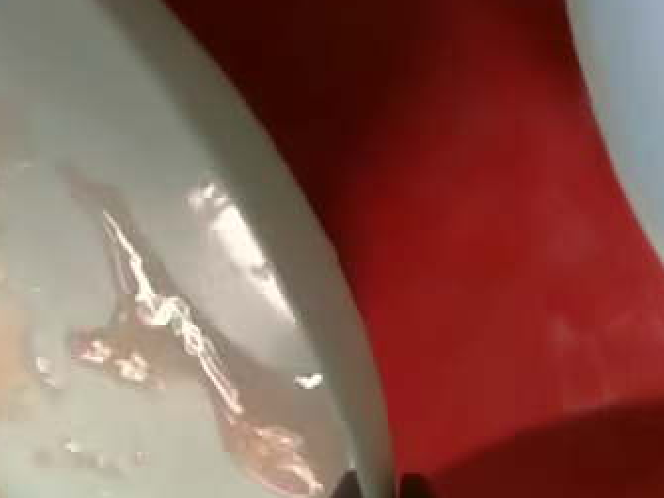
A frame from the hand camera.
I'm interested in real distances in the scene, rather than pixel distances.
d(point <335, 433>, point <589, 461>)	50 millimeters
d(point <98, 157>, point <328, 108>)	38 millimeters
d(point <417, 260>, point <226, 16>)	52 millimeters
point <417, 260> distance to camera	113 millimeters
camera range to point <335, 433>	104 millimeters
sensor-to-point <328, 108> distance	108 millimeters
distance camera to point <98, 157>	108 millimeters
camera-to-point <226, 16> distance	109 millimeters
